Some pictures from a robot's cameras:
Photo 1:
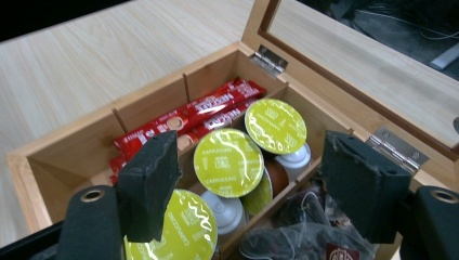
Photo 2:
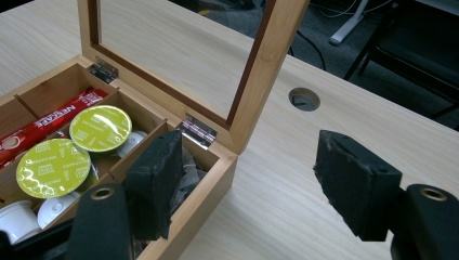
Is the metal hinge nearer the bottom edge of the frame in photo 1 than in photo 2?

no

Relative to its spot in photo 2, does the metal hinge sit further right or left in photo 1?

right

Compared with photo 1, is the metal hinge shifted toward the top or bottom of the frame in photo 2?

bottom

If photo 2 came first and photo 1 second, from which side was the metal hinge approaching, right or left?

left

